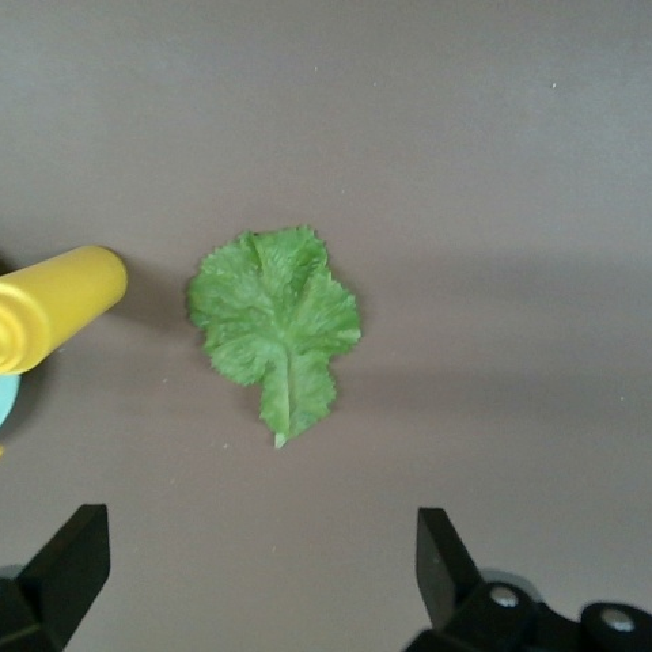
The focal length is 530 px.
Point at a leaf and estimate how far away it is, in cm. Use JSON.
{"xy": [266, 302], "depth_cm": 38.1}
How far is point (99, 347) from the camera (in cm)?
40.2
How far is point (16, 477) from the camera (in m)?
0.437
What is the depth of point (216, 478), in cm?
43.7
